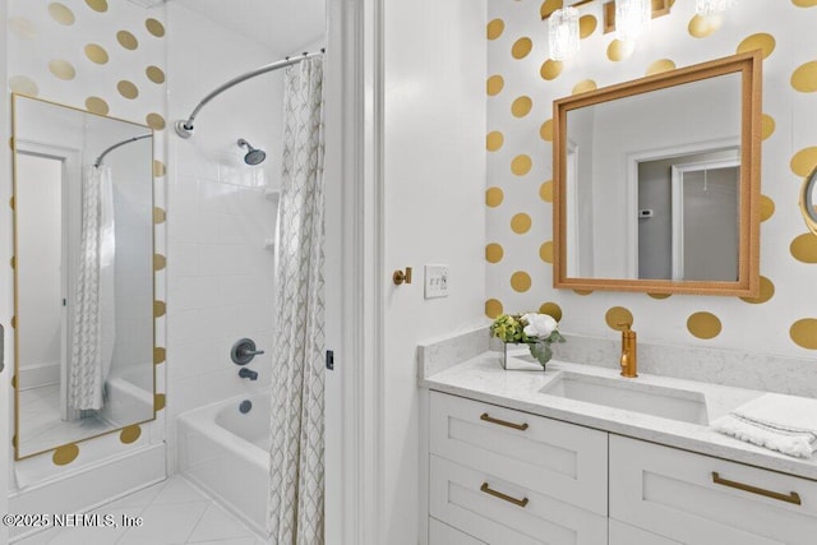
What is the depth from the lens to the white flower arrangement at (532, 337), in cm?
139.0
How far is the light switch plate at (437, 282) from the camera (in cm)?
137.1
